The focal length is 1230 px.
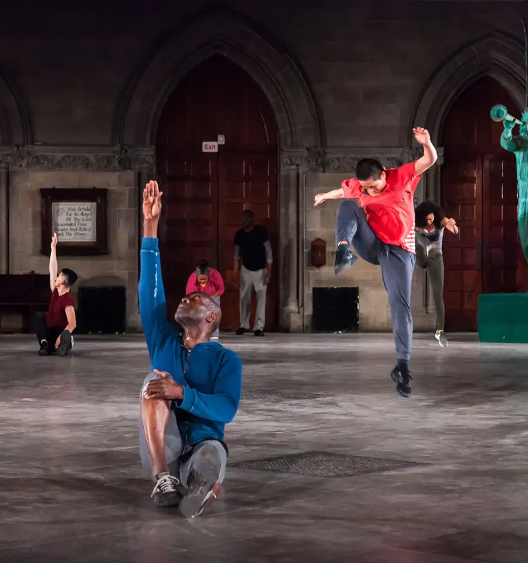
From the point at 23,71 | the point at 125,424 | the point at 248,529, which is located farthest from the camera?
the point at 23,71

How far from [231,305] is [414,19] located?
17.4ft

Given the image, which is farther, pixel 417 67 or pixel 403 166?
pixel 417 67

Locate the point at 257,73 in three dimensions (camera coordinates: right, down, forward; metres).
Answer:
(-0.10, -3.23, 19.03)

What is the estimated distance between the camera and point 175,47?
18812 millimetres

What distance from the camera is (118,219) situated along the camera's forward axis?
18.9 meters

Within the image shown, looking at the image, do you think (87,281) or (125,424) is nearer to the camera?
(125,424)

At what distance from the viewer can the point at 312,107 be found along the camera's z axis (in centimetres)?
1900

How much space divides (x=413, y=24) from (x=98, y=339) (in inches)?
275

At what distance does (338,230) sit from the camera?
8.09 metres

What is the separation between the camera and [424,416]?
7.85 m

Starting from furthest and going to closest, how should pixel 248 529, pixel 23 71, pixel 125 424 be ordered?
pixel 23 71 > pixel 125 424 > pixel 248 529

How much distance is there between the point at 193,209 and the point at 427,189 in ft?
12.1

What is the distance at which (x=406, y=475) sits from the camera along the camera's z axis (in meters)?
5.59

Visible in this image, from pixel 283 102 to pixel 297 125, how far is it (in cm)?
43

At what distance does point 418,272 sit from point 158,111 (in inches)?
187

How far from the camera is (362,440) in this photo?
677 cm

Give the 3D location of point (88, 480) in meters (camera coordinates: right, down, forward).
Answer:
(-0.78, 0.88, 5.44)

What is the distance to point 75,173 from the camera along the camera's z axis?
18828mm

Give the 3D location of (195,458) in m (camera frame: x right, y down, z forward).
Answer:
(-0.27, 0.69, 4.77)

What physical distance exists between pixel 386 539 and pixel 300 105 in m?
15.2

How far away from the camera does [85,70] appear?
18859 millimetres

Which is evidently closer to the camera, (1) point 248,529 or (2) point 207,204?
(1) point 248,529
